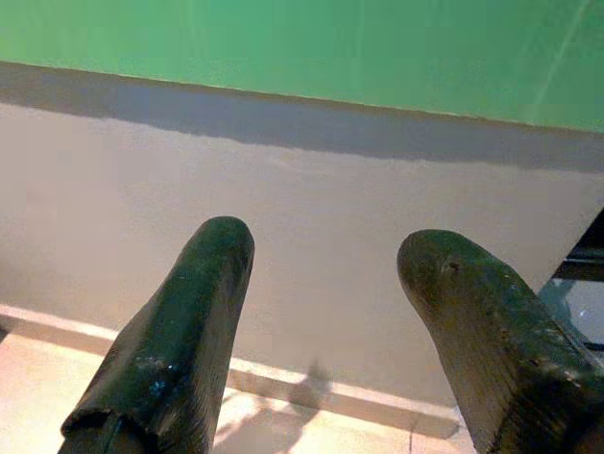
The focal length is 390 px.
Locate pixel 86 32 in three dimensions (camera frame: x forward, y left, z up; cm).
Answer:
(29.5, 16.9, 15.3)

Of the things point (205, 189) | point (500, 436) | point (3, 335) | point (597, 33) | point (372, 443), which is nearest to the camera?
point (500, 436)

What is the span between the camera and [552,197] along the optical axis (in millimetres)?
314

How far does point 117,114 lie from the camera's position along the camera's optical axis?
355mm

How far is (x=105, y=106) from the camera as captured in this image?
0.352 m

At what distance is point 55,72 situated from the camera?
13.24 inches

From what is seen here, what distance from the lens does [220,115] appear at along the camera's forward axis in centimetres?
33.1

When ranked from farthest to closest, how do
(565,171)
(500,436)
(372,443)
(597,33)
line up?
(372,443) → (565,171) → (597,33) → (500,436)

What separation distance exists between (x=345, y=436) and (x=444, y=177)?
58.3 centimetres

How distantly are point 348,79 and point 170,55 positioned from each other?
0.139 m

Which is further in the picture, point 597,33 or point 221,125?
point 221,125

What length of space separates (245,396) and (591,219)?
0.668 meters

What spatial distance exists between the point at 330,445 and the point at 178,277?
749 millimetres

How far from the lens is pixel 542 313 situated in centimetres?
6.3

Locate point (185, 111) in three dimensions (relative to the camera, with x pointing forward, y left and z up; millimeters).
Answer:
(335, 103, 102)

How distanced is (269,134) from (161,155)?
0.120 m

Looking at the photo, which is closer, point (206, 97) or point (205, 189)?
point (206, 97)

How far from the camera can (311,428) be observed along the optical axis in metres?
0.725

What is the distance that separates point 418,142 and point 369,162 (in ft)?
0.144

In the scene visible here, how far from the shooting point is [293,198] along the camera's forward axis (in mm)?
380

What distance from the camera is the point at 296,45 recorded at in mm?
268

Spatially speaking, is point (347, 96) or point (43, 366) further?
point (43, 366)

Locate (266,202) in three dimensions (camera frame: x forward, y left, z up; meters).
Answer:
(0.391, 0.037, 0.025)
